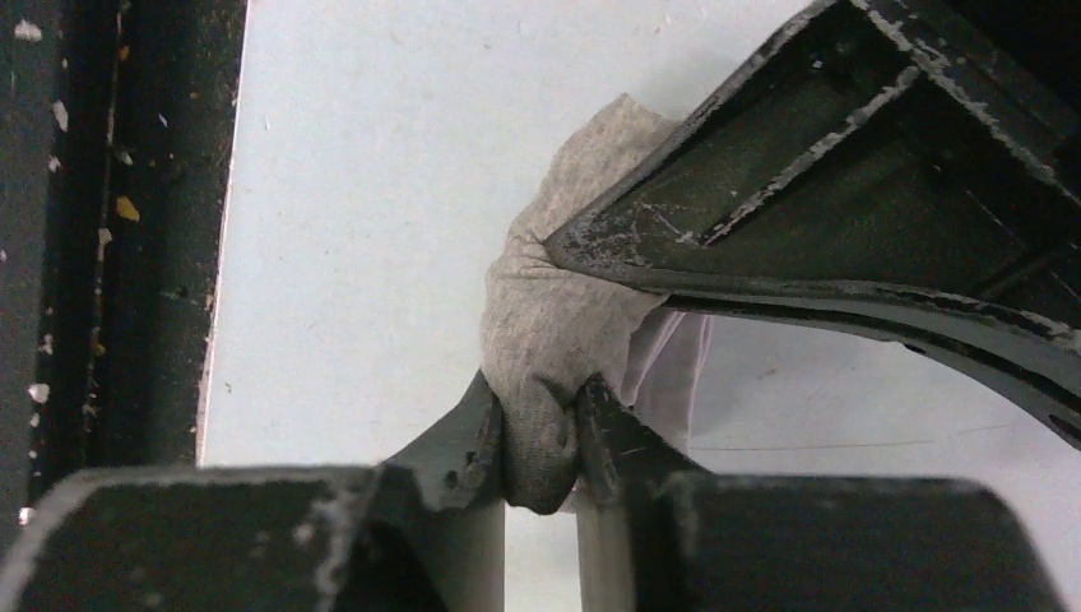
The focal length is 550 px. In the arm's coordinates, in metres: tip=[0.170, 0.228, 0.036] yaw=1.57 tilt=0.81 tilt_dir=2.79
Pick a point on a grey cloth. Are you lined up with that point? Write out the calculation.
Grey cloth: at (573, 325)
Spot straight below the gripper: (515, 351)
Offset right in the image ~ -0.004 m
Offset up in the image ~ 0.018 m
Image right, in the arm's axes = (cos(yaw), sin(yaw)) = (cos(1.57), sin(1.57)) = (0.001, 1.000)
Image up, in the arm's axes = (-sin(yaw), cos(yaw)) = (-1.000, 0.001)
Move = offset right * image right + offset up * image up = -0.004 * (0.001, 1.000) + 0.018 * (-1.000, 0.001) = (-0.018, -0.004) m
Target = tip + move = (0.170, 0.228) + (-0.018, -0.004) = (0.152, 0.224) m
Length of the move = sqrt((-0.018)**2 + (-0.004)**2) = 0.018 m
Lined up (within 0.02 m)? 0.018 < 0.02, so yes
